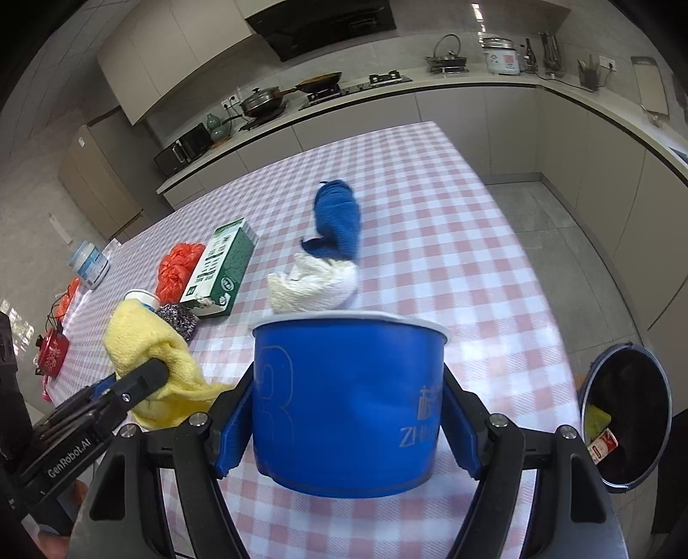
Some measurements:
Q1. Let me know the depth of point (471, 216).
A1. 0.24 m

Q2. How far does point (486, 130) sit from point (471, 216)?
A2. 1.62 m

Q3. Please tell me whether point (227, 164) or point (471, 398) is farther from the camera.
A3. point (227, 164)

